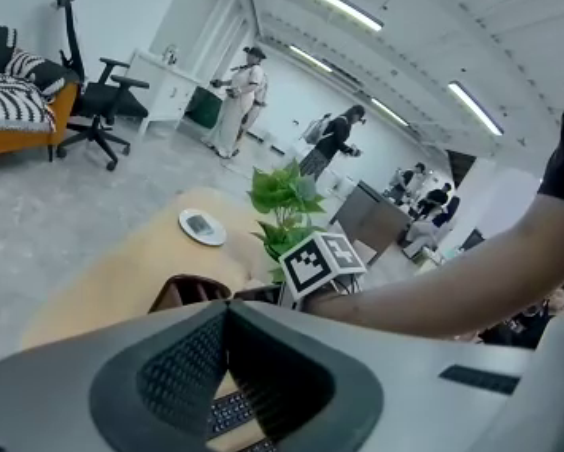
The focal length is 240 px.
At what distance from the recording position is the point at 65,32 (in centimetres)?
87.9

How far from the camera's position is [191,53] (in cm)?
298.1

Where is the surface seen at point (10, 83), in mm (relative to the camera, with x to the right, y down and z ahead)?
(-1260, -642, 544)

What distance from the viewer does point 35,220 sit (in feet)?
2.282

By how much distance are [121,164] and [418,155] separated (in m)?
5.553

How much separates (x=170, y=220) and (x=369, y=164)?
502.7 centimetres

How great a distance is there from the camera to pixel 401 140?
4.886m

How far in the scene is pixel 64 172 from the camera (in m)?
0.987

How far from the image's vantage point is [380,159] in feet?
16.289

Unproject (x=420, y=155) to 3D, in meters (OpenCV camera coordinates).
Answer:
(3.063, -1.420, 4.973)

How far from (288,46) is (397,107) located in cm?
264.3

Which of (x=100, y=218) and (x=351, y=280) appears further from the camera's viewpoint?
(x=100, y=218)

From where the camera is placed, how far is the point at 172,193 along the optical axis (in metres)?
1.626

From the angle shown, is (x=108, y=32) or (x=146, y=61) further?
(x=146, y=61)

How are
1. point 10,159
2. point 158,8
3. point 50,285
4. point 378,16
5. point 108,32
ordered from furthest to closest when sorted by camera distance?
point 378,16, point 158,8, point 108,32, point 10,159, point 50,285

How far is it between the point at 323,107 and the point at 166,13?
3.561 m

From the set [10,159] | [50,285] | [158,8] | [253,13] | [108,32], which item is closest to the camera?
[50,285]

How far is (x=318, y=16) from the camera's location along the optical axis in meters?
2.993

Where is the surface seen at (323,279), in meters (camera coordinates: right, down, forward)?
(0.050, 0.064, 0.299)

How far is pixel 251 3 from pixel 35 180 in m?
4.865

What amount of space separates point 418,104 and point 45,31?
585.3 centimetres

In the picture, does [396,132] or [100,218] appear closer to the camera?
[100,218]

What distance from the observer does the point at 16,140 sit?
0.608 metres
